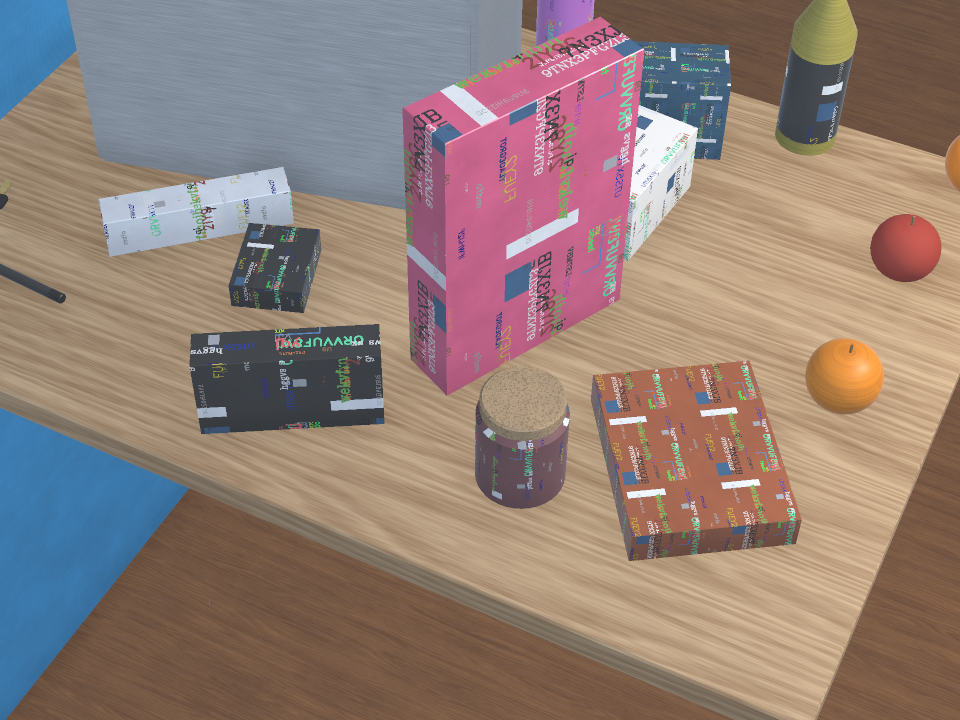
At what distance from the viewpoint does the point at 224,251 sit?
1633 mm

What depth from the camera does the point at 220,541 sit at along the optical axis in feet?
8.197

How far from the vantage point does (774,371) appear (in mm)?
1532

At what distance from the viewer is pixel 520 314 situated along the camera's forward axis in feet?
4.926

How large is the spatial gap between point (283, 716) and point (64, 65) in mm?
953

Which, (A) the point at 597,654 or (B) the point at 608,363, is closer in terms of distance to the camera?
(A) the point at 597,654

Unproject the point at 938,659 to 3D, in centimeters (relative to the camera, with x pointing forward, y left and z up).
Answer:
(237.0, -64.8, -42.3)

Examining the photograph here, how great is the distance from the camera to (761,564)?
1385mm

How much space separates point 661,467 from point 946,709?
110.3cm

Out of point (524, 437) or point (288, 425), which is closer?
point (524, 437)

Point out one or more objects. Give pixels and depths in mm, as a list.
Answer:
- jar (521, 437): 1351 mm

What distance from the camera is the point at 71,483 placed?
223.4 cm

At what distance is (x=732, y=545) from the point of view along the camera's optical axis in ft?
4.554

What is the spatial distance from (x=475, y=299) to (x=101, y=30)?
46.8cm

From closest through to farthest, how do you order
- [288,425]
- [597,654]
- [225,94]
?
[597,654]
[288,425]
[225,94]

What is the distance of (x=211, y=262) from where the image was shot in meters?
1.622

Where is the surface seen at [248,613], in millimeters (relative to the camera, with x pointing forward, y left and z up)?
(2412, 333, -364)

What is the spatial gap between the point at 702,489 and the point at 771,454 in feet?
0.238
